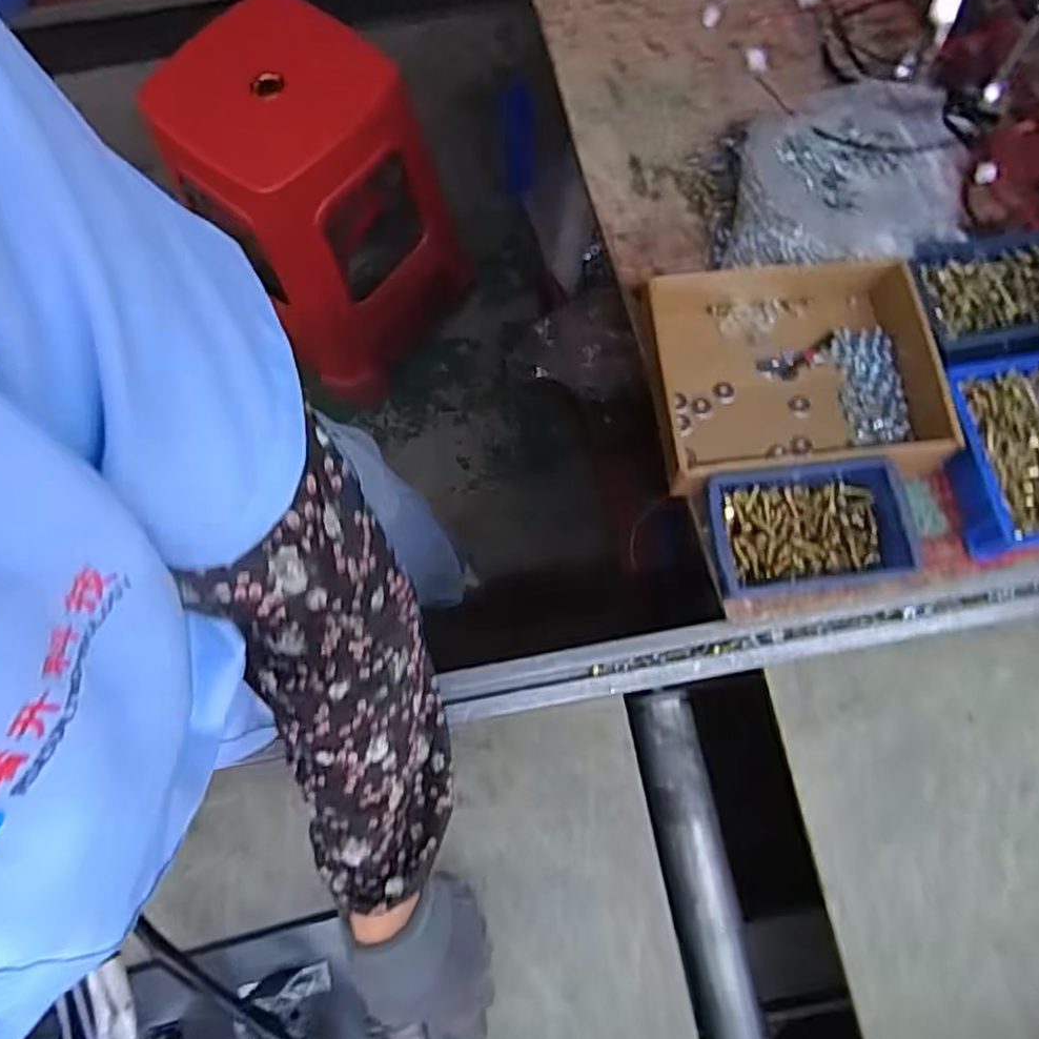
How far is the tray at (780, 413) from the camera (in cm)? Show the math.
Endpoints: (652, 377), (946, 377)
Actual size ≈ 24.1 cm
Size in the image = 946 − 652 = 294 px
Focal length ≈ 750 px
Distance from the camera = focal length × actual size / size in the image = 750 × 24.1 / 294 = 61.5 cm
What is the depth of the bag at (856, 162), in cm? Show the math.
Endpoints: (734, 173), (964, 173)
Actual size ≈ 19.7 cm
Size in the image = 964 − 734 = 230 px
Distance from the camera = focal length × actual size / size in the image = 750 × 19.7 / 230 = 64.2 cm
